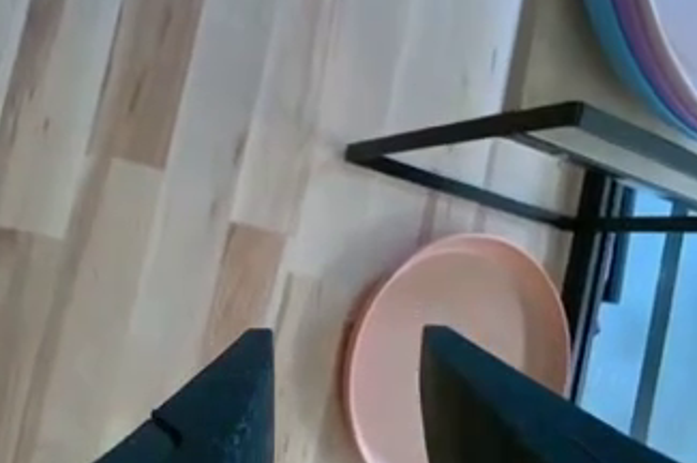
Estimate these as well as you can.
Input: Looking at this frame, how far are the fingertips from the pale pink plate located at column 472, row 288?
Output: Approx. 15.7 inches
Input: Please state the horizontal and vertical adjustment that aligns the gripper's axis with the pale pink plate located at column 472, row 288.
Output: 4.7 inches right / 5.8 inches down
